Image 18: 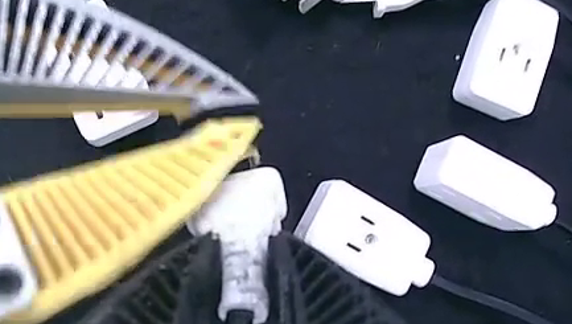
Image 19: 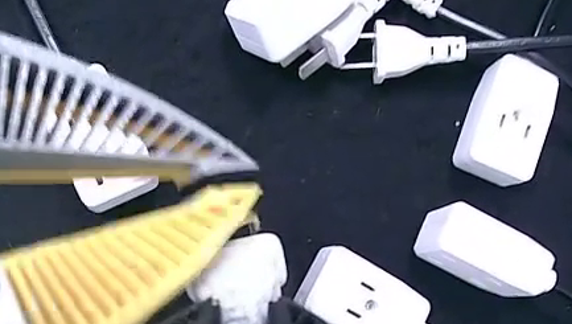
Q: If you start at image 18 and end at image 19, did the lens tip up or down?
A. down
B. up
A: B.
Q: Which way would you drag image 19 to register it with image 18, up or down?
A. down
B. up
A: B.
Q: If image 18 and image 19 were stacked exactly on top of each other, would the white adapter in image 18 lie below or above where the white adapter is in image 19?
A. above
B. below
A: A.
